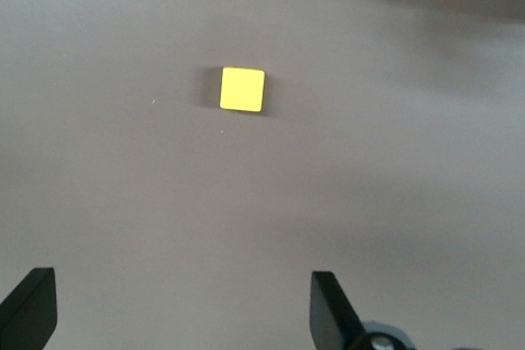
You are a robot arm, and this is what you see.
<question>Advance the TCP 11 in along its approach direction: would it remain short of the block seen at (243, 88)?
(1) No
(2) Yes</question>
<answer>(2) Yes</answer>
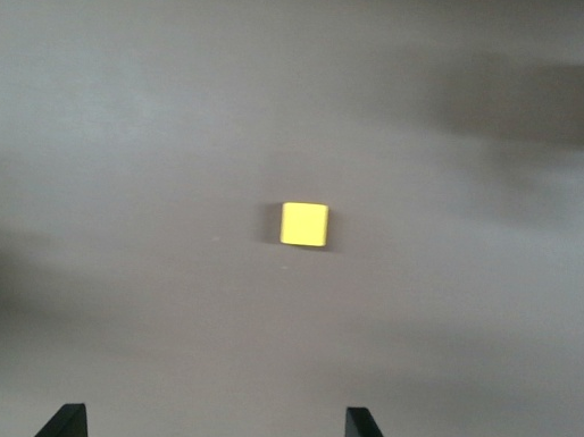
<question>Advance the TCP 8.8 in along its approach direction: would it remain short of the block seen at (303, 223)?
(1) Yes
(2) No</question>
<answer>(1) Yes</answer>
